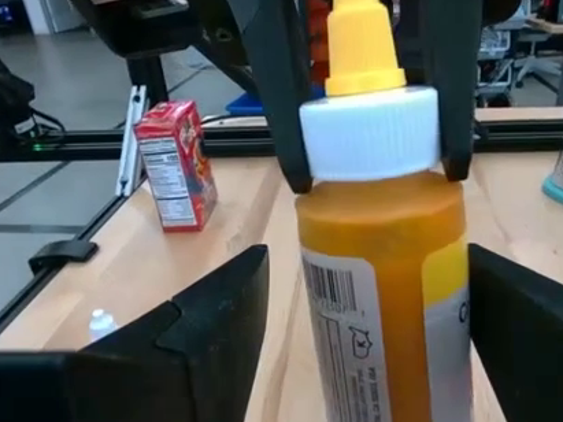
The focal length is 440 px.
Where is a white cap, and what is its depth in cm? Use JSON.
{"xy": [369, 130], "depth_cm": 7.8}
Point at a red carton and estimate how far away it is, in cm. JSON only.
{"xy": [169, 130], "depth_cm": 41.0}
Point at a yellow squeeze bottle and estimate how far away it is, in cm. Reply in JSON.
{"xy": [381, 211], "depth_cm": 8.0}
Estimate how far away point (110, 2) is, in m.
0.15
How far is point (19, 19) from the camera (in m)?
5.33
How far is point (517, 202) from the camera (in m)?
0.48
